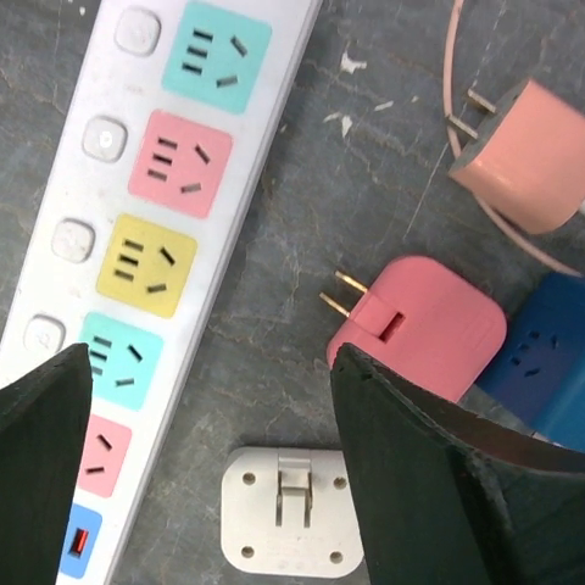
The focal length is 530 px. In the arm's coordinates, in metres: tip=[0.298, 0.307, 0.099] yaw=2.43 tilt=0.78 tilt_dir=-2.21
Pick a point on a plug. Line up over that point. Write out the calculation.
Plug: pixel (425, 323)
Where the gripper would land: (228, 309)
Error right in the picture: about 0.083 m
Error up in the picture: about -0.003 m
Picture right, in the arm's axes = (cos(yaw), sin(yaw)) = (cos(2.43), sin(2.43)) = (-0.757, 0.653)
Picture up, in the arm's axes = (-sin(yaw), cos(yaw)) = (-0.653, -0.757)
Move = error right * picture right + error up * picture up = 0.083 * (-0.757, 0.653) + (-0.003) * (-0.653, -0.757) = (-0.061, 0.056) m
New position = tip + move = (0.298, 0.307) + (-0.061, 0.056) = (0.237, 0.363) m
Distance to move = sqrt((-0.061)^2 + 0.056^2) = 0.083 m
Already lined up (within 0.02 m)? 0.083 >= 0.02, so no
